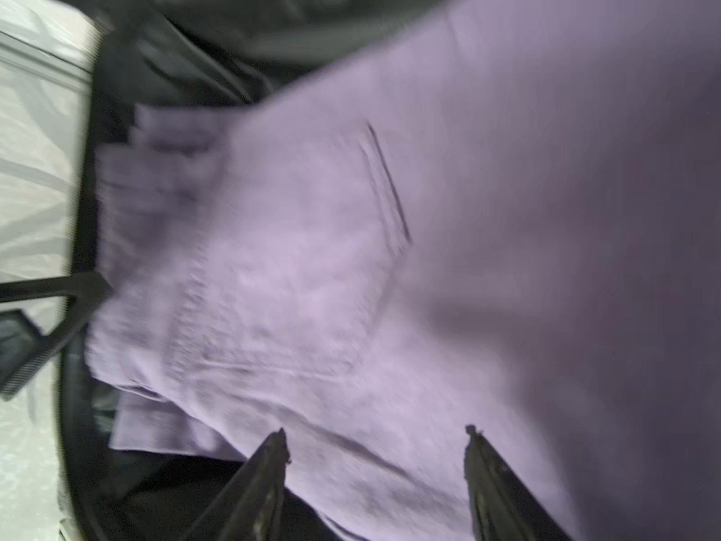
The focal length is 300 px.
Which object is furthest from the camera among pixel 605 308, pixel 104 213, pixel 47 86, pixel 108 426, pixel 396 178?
pixel 47 86

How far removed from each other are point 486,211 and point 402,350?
2.44 inches

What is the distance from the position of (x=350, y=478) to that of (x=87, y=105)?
28.3 centimetres

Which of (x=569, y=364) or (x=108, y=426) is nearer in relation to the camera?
(x=569, y=364)

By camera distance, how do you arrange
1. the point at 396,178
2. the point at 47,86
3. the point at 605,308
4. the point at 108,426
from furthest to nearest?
the point at 47,86 > the point at 108,426 > the point at 396,178 > the point at 605,308

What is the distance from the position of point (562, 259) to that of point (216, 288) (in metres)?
0.196

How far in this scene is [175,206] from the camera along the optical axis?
21.9 cm

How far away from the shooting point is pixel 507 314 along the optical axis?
10.7 cm

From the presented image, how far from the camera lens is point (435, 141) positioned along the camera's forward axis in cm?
12.6

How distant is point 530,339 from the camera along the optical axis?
0.105 m

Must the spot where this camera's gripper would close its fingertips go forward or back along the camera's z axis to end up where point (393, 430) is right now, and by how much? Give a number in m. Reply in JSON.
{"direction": "forward", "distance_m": 0.034}

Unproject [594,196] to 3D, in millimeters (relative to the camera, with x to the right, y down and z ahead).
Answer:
(82, -24, 104)

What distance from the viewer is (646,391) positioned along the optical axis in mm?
87

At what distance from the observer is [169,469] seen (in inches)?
9.05

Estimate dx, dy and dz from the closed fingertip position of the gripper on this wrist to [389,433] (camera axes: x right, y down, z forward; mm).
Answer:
(10, 13, 34)

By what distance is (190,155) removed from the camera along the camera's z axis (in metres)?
0.218

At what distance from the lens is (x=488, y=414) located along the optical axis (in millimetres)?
108

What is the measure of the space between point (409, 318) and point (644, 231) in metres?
0.083

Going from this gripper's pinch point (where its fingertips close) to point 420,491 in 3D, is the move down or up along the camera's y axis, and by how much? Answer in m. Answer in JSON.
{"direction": "down", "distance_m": 0.031}

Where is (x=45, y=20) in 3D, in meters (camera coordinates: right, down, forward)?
(-0.421, -0.316, 0.427)

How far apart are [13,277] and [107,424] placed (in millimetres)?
454

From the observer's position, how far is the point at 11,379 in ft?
0.583

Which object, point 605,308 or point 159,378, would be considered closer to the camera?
point 605,308

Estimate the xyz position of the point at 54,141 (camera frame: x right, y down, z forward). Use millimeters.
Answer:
(-512, -202, 530)

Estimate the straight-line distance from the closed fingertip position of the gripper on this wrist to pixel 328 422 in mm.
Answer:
55

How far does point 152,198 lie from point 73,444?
17.8cm

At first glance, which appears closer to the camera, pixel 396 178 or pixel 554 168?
pixel 554 168
